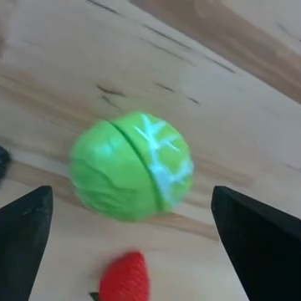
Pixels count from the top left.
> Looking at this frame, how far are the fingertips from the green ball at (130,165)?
17 mm
